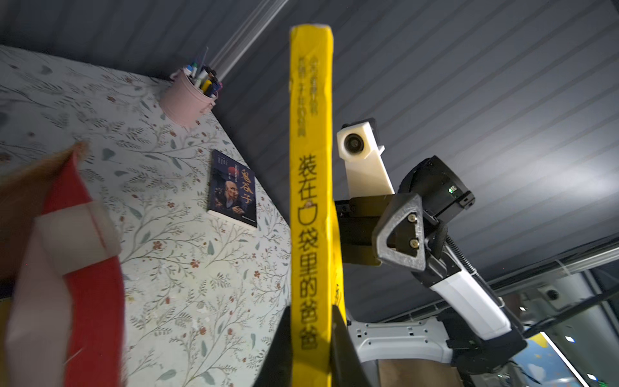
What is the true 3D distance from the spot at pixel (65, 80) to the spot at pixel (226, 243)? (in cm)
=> 41.7
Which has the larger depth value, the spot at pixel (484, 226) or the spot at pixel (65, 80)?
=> spot at pixel (484, 226)
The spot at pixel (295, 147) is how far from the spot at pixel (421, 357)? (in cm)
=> 50.9
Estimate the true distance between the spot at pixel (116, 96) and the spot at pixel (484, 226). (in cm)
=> 98.2
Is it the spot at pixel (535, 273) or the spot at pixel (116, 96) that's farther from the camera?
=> spot at pixel (535, 273)
